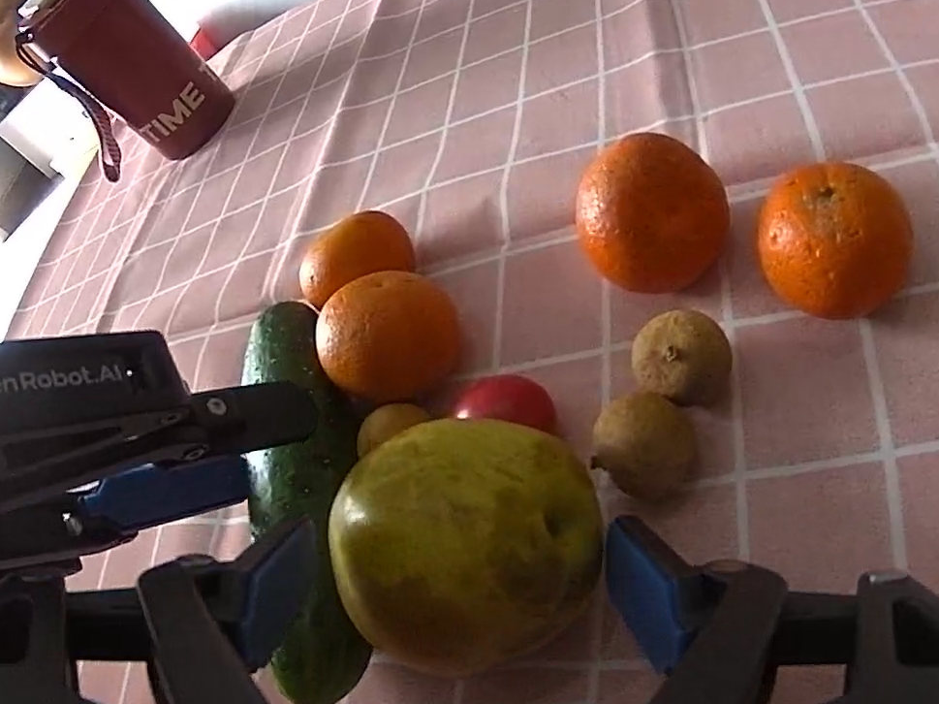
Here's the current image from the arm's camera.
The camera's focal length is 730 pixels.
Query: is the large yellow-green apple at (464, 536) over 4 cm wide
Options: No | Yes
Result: Yes
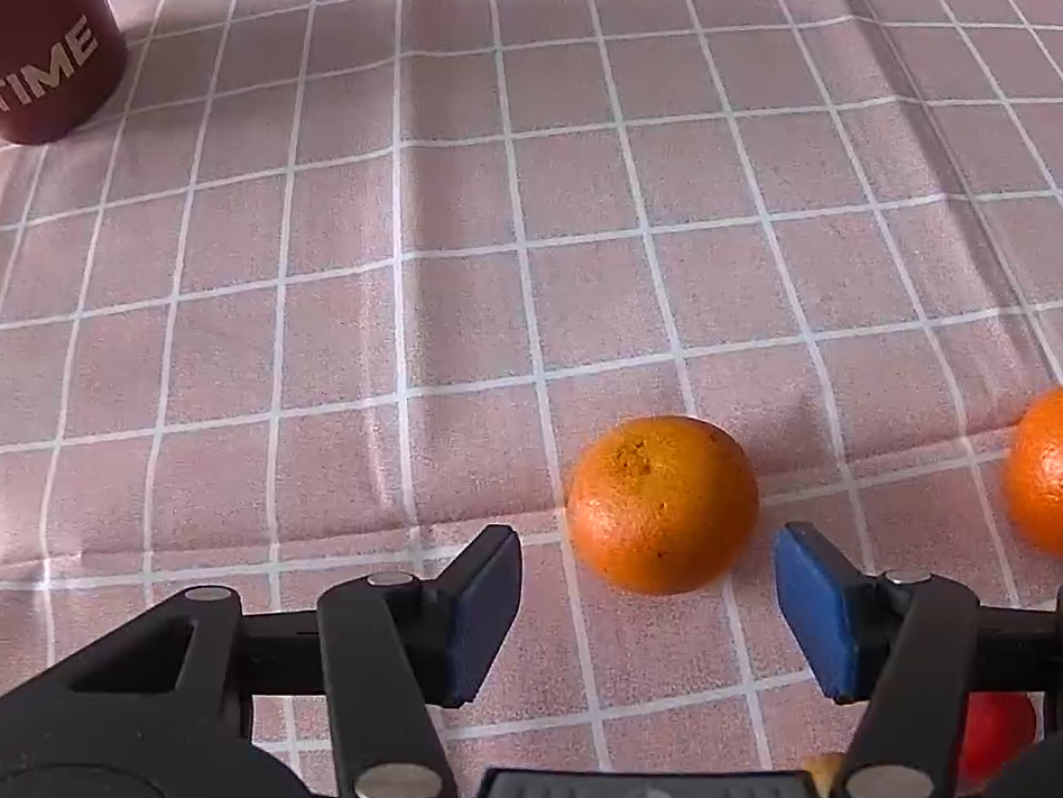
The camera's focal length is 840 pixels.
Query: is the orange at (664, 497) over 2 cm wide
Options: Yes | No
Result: Yes
